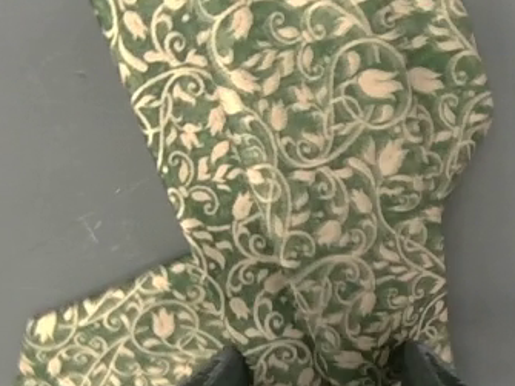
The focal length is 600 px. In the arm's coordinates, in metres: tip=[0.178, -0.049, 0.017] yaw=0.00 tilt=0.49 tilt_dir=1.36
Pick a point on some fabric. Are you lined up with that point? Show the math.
Fabric: pixel (294, 46)
Going straight down, the gripper lands at: (324, 363)
Error right in the picture ≈ -0.007 m
Error up in the picture ≈ 0.073 m
Picture right, in the arm's axes = (cos(yaw), sin(yaw)) = (cos(0.00), sin(0.00)) = (1.000, 0.000)
Picture up, in the arm's axes = (-sin(yaw), cos(yaw)) = (0.000, 1.000)
Move = error right × picture right + error up × picture up = -0.007 × (1.000, 0.000) + 0.073 × (0.000, 1.000) = (-0.007, 0.073) m
New position = tip + move = (0.178, -0.049) + (-0.007, 0.073) = (0.171, 0.024) m
Distance to move = √((-0.007)² + 0.073²) = 0.073 m
Lined up (within 0.02 m)? 0.073 ≥ 0.02, so no
